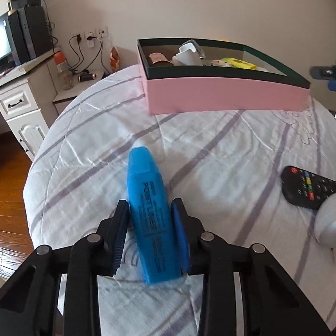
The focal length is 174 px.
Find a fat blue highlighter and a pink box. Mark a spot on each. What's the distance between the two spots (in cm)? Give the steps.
Fat blue highlighter: at (150, 222), depth ≈ 9.7 cm
Pink box: at (224, 99), depth ≈ 19.4 cm
Difference in the image plane ≈ 14.9 cm
Depth difference = 19.4 − 9.7 = 9.7 cm
Straight-line distance = √(difference in the image plane² + depth difference²) = √(14.9² + 9.7²) = 17.8 cm
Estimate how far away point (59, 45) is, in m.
0.952
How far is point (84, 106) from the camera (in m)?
0.228
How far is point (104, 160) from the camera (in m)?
0.153
